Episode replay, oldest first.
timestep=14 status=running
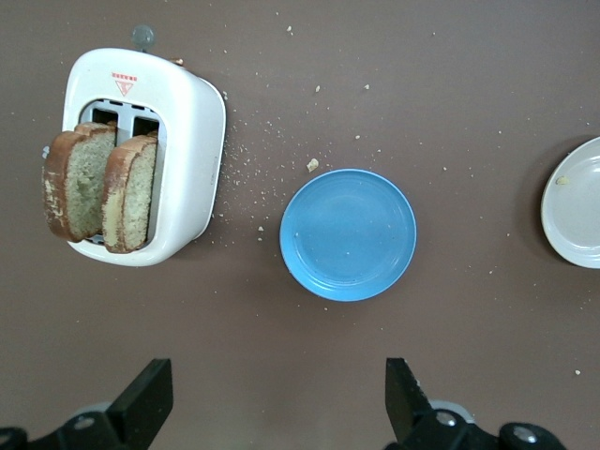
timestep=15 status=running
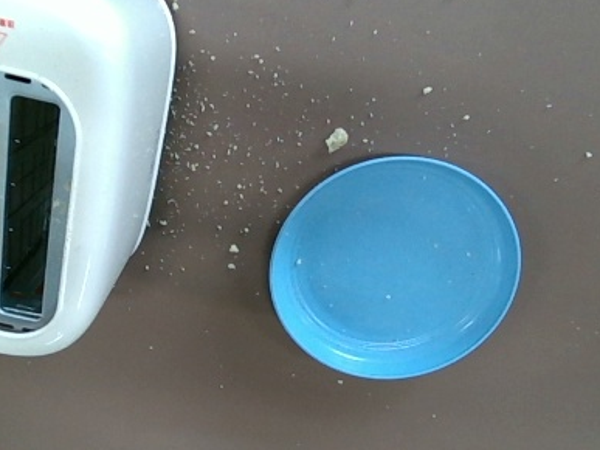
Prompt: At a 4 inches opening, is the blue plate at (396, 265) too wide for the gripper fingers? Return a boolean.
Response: True

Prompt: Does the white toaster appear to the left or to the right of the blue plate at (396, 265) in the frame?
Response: left

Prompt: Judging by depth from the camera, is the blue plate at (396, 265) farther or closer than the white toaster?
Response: farther

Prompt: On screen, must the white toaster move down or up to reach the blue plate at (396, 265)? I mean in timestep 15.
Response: down

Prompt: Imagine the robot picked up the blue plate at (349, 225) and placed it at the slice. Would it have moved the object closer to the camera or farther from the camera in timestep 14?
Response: closer

